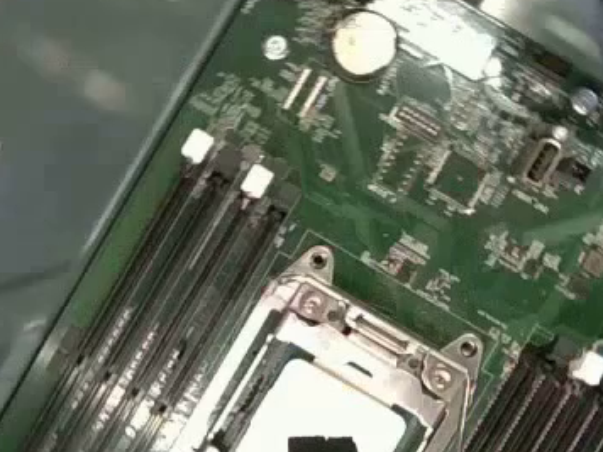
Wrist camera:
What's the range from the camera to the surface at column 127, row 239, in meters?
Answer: Approximately 0.213 m
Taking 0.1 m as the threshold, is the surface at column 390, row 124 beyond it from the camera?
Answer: Yes
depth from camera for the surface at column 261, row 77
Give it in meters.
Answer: Approximately 0.215 m
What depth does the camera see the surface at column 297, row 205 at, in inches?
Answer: Approximately 8.5 in
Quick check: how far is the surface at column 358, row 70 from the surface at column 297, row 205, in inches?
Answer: Approximately 1.9 in
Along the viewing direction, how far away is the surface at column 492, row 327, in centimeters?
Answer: Approximately 21.9 cm
